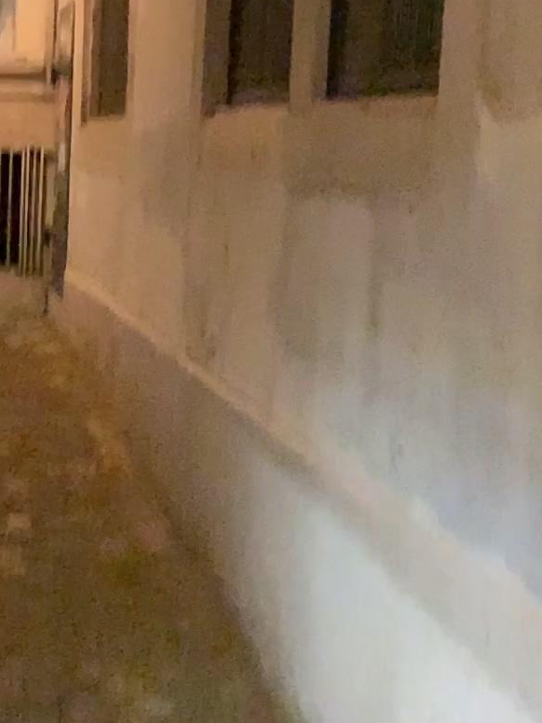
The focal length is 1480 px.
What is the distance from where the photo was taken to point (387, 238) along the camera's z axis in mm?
2300

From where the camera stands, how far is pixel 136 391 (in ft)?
13.7

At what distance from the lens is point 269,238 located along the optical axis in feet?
9.66

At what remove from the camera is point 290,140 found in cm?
284

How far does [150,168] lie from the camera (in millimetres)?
4043

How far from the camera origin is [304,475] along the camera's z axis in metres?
2.64

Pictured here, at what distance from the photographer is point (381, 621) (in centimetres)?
225

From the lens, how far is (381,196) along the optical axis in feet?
7.69
